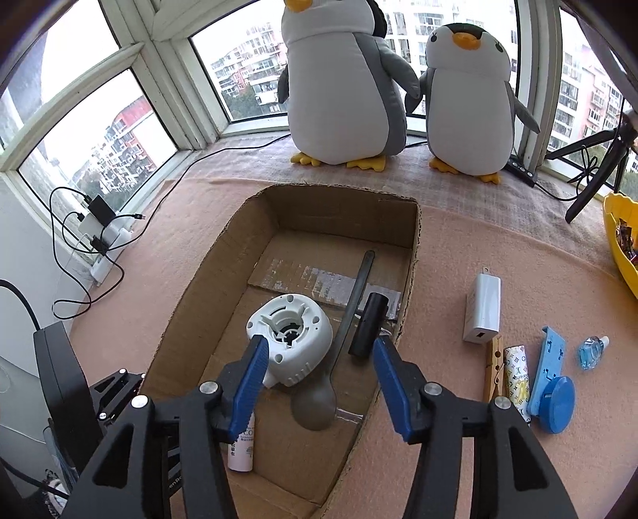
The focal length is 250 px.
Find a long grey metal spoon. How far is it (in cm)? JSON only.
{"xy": [339, 341], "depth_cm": 19.6}
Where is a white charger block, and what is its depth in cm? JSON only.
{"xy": [483, 309], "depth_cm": 15.4}
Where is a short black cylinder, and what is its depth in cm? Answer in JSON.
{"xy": [368, 329], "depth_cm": 18.4}
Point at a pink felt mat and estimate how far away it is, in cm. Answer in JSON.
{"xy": [498, 248], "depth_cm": 21.0}
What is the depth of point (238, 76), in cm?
40.2
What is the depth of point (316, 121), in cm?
28.7
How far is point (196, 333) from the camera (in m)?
0.203
